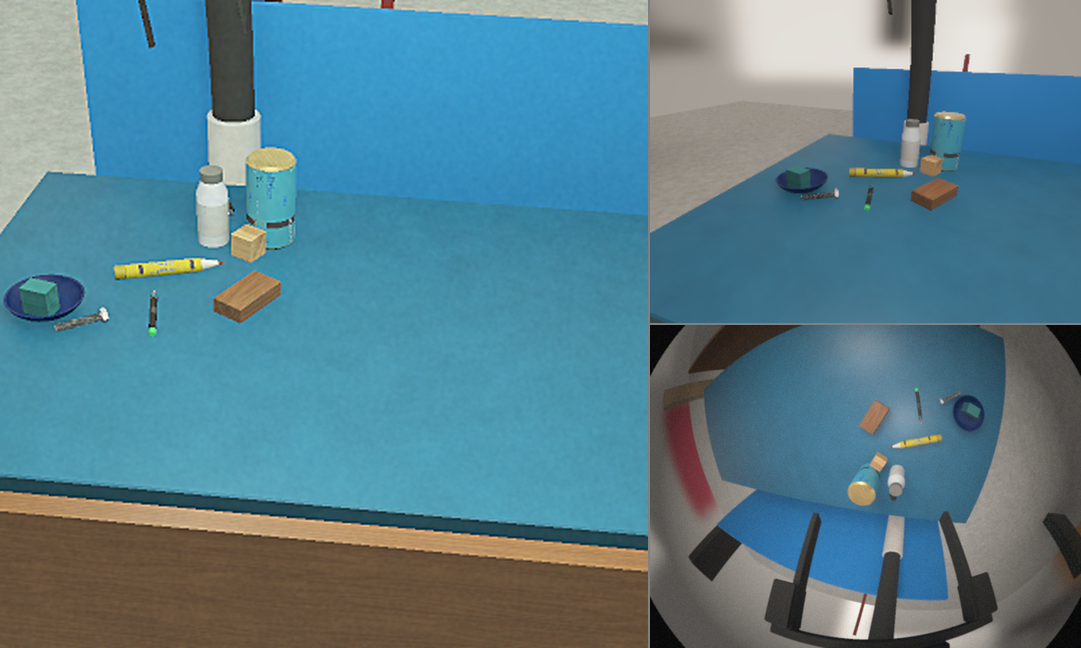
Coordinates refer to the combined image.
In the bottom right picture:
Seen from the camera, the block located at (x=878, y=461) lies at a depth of 15.2 in.
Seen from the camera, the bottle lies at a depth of 13.6 in.
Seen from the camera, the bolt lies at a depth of 11.0 in.
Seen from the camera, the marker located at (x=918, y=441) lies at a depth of 13.8 in.
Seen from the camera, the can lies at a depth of 12.8 in.
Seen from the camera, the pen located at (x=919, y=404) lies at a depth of 12.2 in.
